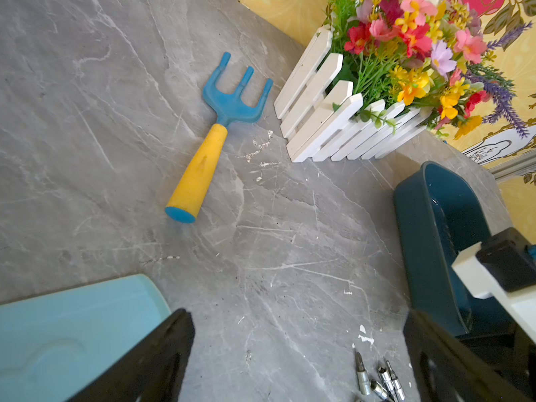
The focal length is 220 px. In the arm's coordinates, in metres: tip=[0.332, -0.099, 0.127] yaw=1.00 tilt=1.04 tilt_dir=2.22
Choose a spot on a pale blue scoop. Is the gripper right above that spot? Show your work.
Pale blue scoop: pixel (59, 330)
Spot straight below the gripper: (222, 320)
Gap right in the picture ≈ -0.102 m
Gap up in the picture ≈ -0.005 m
Picture right, in the arm's axes = (cos(yaw), sin(yaw)) = (cos(1.00), sin(1.00)) = (0.540, 0.841)
Picture up, in the arm's axes = (-sin(yaw), cos(yaw)) = (-0.841, 0.540)
Move = gap right · picture right + gap up · picture up = -0.102 · (0.540, 0.841) + (-0.005) · (-0.841, 0.540) = (-0.051, -0.088) m
Goal = tip + move = (0.332, -0.099) + (-0.051, -0.088) = (0.281, -0.187) m
Length of the move = √((-0.051)² + (-0.088)²) = 0.102 m
Lined up (within 0.02 m)? 0.102 ≥ 0.02, so no
